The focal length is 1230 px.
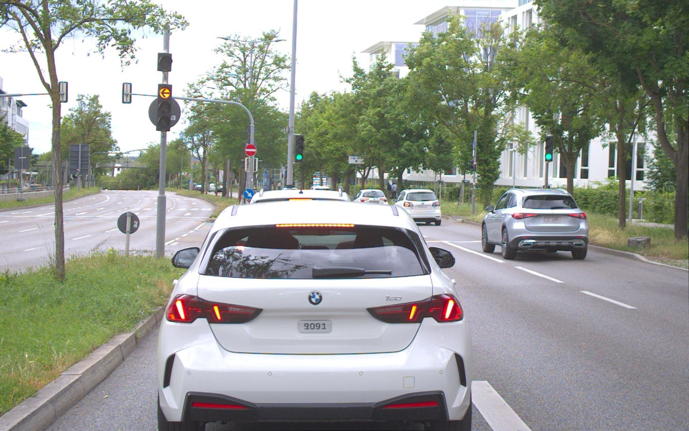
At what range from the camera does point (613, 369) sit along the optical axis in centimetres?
1089

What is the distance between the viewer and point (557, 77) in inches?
1521

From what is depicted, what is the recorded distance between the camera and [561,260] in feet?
91.2

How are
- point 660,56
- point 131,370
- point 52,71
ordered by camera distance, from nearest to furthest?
point 131,370
point 52,71
point 660,56

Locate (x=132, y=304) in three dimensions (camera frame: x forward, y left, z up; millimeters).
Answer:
(13688, 2334, -1029)

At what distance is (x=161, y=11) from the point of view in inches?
617

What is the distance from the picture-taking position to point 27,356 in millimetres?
9700

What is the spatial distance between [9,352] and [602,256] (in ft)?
64.3

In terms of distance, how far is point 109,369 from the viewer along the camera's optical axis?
10.00 metres

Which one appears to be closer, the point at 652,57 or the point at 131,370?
the point at 131,370

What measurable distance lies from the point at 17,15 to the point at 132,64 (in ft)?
5.30

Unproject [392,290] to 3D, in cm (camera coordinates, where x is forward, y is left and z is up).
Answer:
(651, -27, -42)

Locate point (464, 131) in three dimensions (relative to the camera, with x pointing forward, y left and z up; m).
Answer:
(68.69, -6.84, 4.40)

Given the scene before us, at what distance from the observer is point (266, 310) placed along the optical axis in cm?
644

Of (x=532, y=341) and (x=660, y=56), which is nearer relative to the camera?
(x=532, y=341)

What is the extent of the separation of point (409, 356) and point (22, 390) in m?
3.05

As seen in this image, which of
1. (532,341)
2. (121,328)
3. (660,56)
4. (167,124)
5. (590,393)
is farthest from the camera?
(660,56)

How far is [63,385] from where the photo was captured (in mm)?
8800

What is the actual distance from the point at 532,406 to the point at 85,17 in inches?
341

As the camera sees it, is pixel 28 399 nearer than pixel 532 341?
Yes

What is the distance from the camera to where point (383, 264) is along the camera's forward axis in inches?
259

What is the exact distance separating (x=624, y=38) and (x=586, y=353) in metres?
21.6

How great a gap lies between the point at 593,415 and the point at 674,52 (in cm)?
2449
